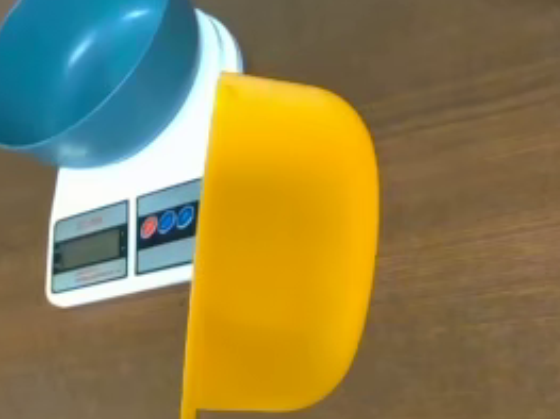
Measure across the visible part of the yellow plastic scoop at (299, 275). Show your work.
Real size ≈ 2.6 cm
Endpoints: (194, 264), (372, 283)
Size in the image = √((372 - 194)² + (283 - 264)²) = 179 px
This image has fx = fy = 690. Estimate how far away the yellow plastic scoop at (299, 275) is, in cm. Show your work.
Distance from the camera = focal length · real size / size in the image = 690 · 2.6 / 179 = 10.0 cm
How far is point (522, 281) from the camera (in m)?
0.329
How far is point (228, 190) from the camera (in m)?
0.094
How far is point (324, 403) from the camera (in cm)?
35.7
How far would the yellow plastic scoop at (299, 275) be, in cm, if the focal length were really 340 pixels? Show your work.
Distance from the camera = focal length · real size / size in the image = 340 · 2.6 / 179 = 4.9 cm
